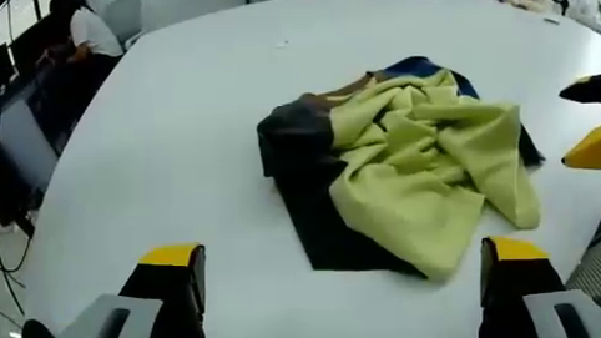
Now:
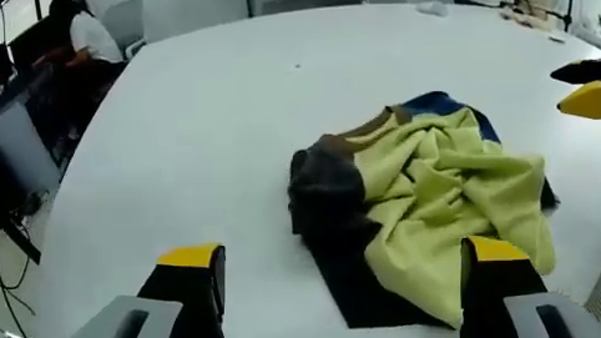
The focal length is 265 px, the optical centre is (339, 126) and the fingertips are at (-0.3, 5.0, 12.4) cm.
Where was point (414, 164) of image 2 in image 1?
[387, 115]
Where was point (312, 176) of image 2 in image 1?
[283, 122]
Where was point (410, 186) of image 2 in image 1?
[382, 135]
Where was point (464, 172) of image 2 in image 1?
[439, 124]
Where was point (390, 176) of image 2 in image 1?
[362, 124]
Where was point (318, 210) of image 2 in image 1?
[288, 153]
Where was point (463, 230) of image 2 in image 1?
[436, 176]
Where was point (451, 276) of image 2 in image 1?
[421, 219]
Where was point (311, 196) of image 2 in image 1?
[281, 139]
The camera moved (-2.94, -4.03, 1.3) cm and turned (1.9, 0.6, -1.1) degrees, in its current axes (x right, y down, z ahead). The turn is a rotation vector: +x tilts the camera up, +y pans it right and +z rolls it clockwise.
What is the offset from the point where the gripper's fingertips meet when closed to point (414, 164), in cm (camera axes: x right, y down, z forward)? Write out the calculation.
In image 1: (387, 115)
Lens distortion: small
Corrected for the turn = (387, 115) rotated by (-1.9, -0.6, 1.1) degrees = (384, 125)
Disparity in y = 125 - 164 = -39 px
Pixels from centre = 125 - 126 = -1 px
Depth = (focal length × move down - pixels from centre × move ahead) / disparity = (265 × (-4.03) - (-1) × 1.3) / (-39) = (-1067.95 - (-1.3)) / (-39) = -1066.65 / (-39) = 27.4 cm
Right of the camera ≈ 8.1 cm
Down from the camera ≈ 4.0 cm
Offset = (right, down, depth) - fingertips = (8.1, 4.0, 27.4) - (-0.3, 5.0, 12.4) = (8.4, -1.0, 15.0) cm
Between the fingers? no
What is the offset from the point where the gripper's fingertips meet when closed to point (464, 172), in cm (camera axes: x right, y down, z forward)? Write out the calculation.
In image 1: (439, 124)
Lens distortion: too large to triangulate
Estimated depth ≈ 25.5 cm
Right of the camera ≈ 13.2 cm
Down from the camera ≈ 4.9 cm
Offset = (right, down, depth) - fingertips = (13.2, 4.9, 25.5) - (-0.3, 5.0, 12.4) = (13.5, -0.1, 13.1) cm
Between the fingers? no
